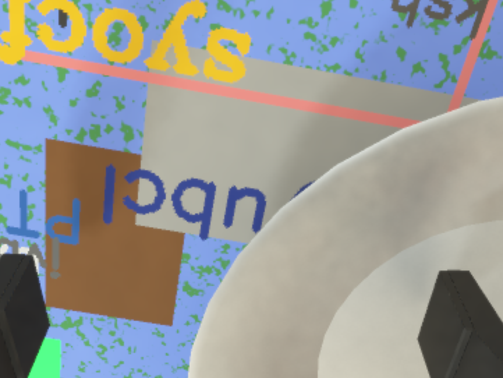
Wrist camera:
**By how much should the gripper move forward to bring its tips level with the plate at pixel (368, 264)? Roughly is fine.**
1 centimetre

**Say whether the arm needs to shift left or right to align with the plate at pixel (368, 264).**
right

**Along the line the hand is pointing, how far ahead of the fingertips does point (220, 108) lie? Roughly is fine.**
2 centimetres

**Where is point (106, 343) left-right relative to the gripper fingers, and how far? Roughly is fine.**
left by 4 centimetres

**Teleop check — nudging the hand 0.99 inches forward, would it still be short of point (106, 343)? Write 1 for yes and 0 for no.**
0

